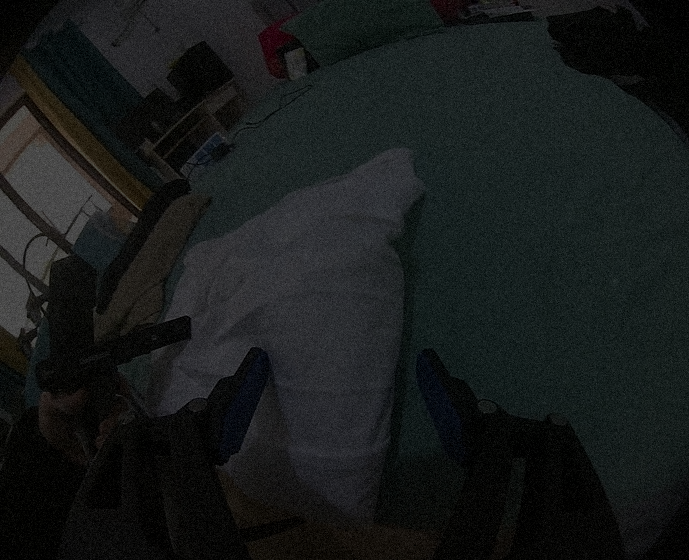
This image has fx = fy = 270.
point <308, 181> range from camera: 300 millimetres
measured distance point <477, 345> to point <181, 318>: 195 millimetres
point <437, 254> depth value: 164 millimetres
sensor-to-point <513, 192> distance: 156 millimetres
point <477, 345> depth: 123 millimetres
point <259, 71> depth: 1375 millimetres
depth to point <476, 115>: 222 millimetres
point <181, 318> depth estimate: 169 millimetres
